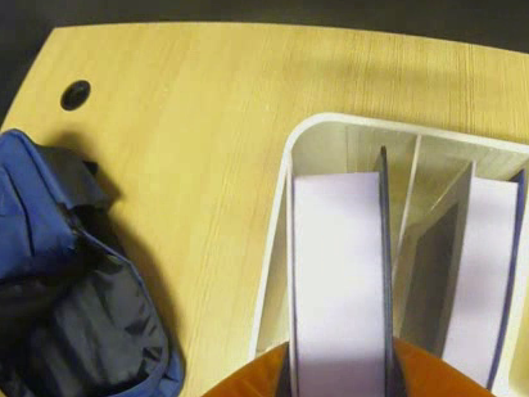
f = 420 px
Between the book located at (x=340, y=304) and the spot at (x=43, y=78), how far is it? (Unit: millimeters) Leave out the unit. -> 638
Where along the depth axis is the book located at (x=340, y=304), counting from the camera? (Unit: millimeters) Leave out the unit. -> 136
Depth-wise, which is further back, the spot at (x=504, y=225) or the spot at (x=135, y=185)? -> spot at (x=135, y=185)
Find the distance between the spot at (x=346, y=320) and the spot at (x=395, y=126). (Unit: millimeters) Leave out the unit. -> 167
Find the depth of the spot at (x=346, y=320). (Unit: millimeters) Leave out the unit. -> 133
